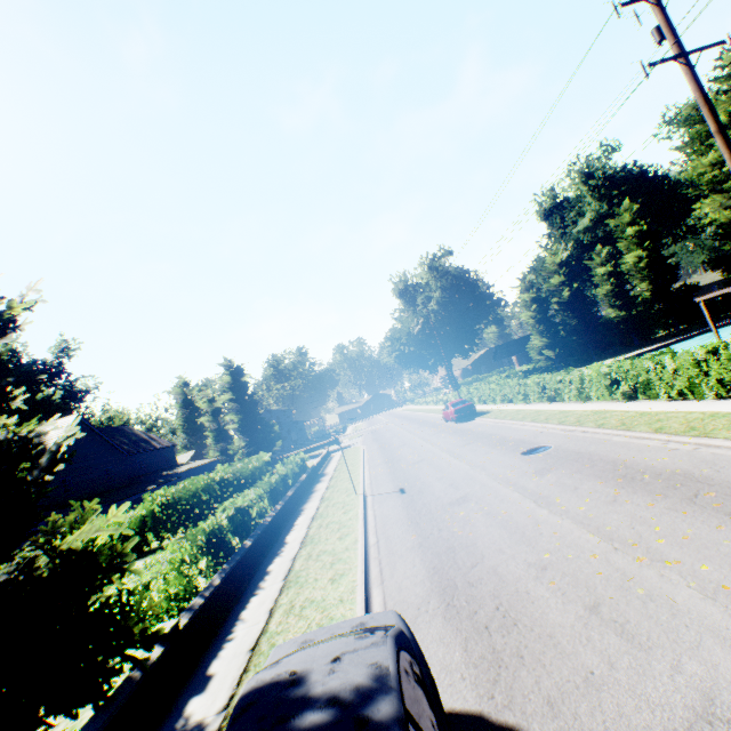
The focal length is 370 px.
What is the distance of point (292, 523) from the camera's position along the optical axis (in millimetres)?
14664

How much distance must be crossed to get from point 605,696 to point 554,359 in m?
43.5

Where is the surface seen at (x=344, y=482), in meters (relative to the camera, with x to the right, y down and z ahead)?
(-1.13, 6.27, 19.58)

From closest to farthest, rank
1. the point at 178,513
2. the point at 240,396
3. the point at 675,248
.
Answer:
the point at 178,513, the point at 240,396, the point at 675,248

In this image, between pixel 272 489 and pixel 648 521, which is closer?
pixel 648 521

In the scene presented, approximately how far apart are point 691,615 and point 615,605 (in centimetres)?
80

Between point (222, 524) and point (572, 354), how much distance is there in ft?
135

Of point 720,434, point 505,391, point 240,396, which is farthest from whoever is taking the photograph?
point 240,396

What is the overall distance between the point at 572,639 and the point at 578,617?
410 mm

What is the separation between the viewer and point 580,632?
15.2 feet

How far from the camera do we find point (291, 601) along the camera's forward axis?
313 inches

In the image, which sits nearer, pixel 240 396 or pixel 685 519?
pixel 685 519

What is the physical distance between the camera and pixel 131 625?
19.5 ft

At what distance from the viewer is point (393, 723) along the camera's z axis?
2361 millimetres

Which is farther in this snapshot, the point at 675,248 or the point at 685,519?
the point at 675,248

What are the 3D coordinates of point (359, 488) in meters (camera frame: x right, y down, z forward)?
(-0.29, 5.68, 16.92)

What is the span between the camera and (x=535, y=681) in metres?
4.17

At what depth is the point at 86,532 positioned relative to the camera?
6211mm

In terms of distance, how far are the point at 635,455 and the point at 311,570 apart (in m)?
9.07

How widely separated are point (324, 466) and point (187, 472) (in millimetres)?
18284

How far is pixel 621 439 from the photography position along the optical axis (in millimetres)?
11484

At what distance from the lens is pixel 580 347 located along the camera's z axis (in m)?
41.5

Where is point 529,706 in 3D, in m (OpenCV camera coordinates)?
(1.75, 3.64, 3.90)
